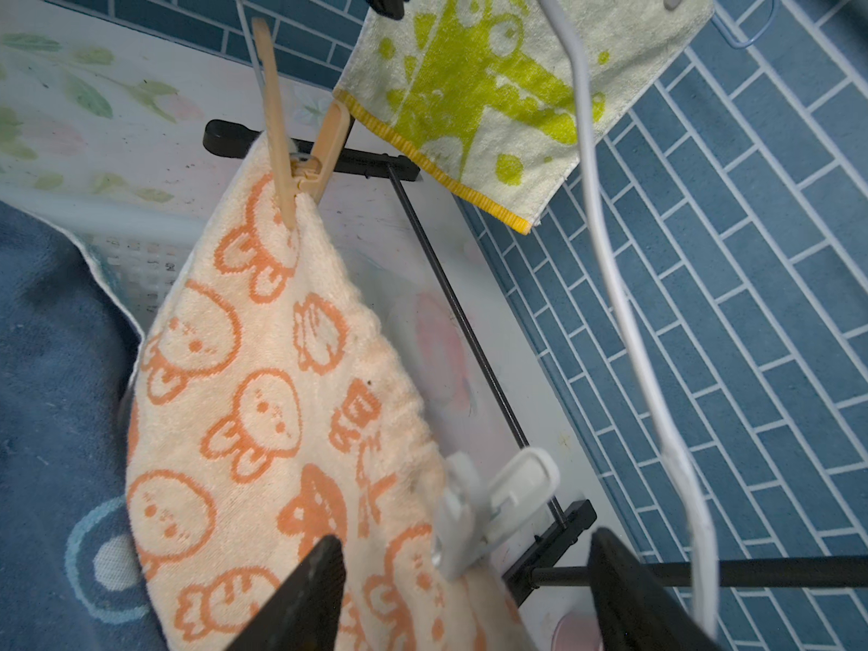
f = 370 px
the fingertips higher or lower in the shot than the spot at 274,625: higher
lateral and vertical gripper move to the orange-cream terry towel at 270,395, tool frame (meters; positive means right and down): -0.111, 0.036
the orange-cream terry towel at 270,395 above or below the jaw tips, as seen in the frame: above
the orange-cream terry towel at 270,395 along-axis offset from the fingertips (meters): 0.114
